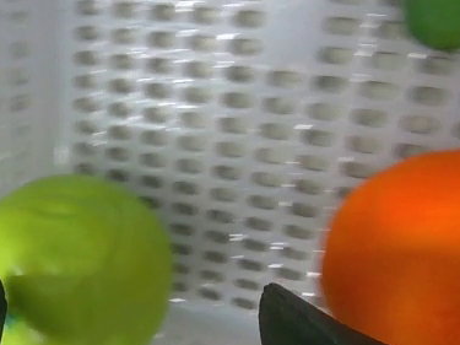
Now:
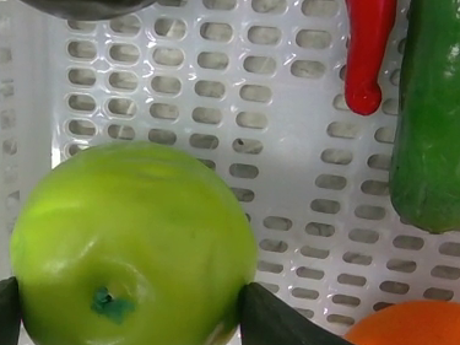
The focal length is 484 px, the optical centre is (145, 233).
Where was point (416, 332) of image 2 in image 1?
[422, 168]
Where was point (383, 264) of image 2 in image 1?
[400, 124]
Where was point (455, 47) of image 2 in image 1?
out of view
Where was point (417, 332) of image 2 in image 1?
[424, 168]
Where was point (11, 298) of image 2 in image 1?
on the gripper
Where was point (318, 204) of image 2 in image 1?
[327, 53]
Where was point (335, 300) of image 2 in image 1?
[346, 170]
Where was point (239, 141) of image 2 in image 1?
out of view
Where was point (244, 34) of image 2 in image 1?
out of view
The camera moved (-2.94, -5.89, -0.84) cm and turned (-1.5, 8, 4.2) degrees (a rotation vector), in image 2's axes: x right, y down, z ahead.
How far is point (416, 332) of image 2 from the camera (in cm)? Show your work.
In image 1: (422, 168)
Lens distortion: small
Without the rotation = (422, 168) rotated by (1.5, -8, -4.2) degrees = (334, 143)
Shift in y = 143 − 332 = -189 px
Pixels from centre = 143 − 233 = -90 px
Depth = (focal length × move down − pixels from centre × move ahead) / shift = (484 × (-5.89) − (-90) × (-0.84)) / (-189) = (-2850.76 − 75.6) / (-189) = -2926.36 / (-189) = 15.5 cm
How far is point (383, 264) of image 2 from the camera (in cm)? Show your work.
In image 1: (400, 124)
Lens distortion: small
Without the rotation = (400, 124) rotated by (1.5, -8, -4.2) degrees = (312, 102)
Shift in y = 102 − 264 = -162 px
Pixels from centre = 102 − 233 = -131 px
Depth = (focal length × move down − pixels from centre × move ahead) / shift = (484 × (-5.89) − (-131) × (-0.84)) / (-162) = (-2850.76 − 110.04) / (-162) = -2960.8 / (-162) = 18.3 cm
